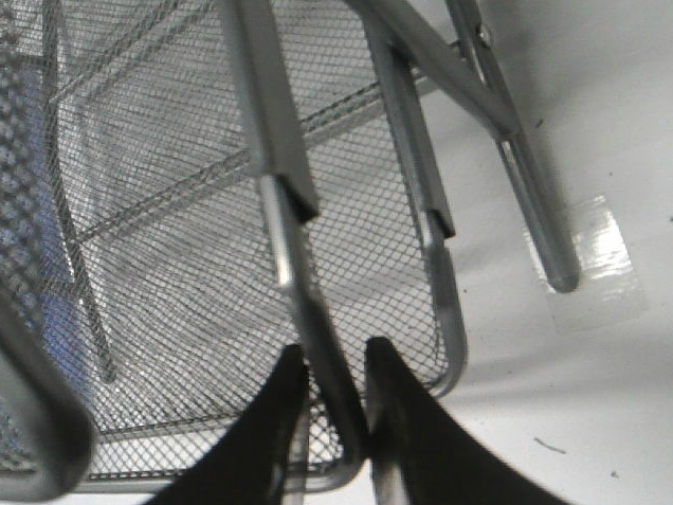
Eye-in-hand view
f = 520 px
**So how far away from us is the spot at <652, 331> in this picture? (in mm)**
170

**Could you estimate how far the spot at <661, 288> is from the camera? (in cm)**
16.9

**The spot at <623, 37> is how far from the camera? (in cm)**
17.3

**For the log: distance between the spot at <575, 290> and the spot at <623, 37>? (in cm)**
8.6

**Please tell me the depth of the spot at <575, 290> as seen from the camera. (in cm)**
18.3

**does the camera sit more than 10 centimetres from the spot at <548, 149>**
yep

